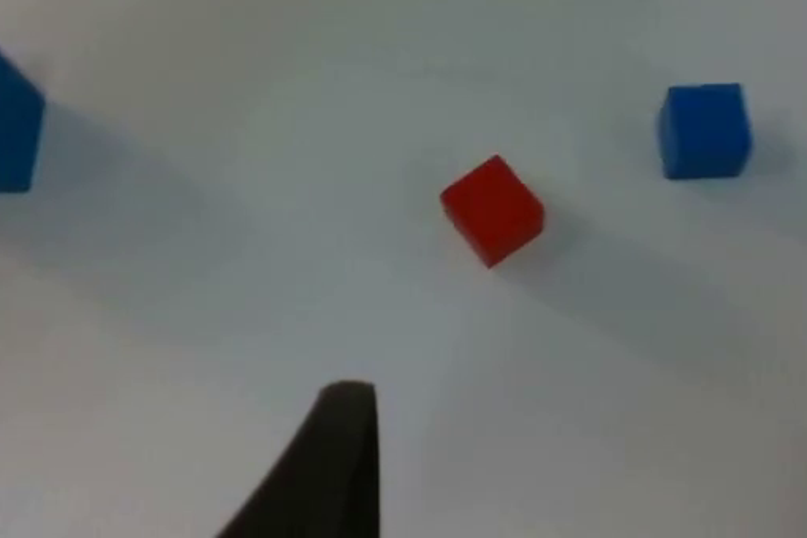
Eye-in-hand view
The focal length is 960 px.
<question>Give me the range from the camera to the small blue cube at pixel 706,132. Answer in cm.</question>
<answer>~37.3 cm</answer>
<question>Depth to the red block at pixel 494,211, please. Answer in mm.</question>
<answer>~369 mm</answer>
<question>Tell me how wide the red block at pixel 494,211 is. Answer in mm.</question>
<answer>~31 mm</answer>
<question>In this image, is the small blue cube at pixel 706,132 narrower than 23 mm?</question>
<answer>no</answer>
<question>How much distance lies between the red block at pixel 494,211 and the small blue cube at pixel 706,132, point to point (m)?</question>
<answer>~0.087 m</answer>
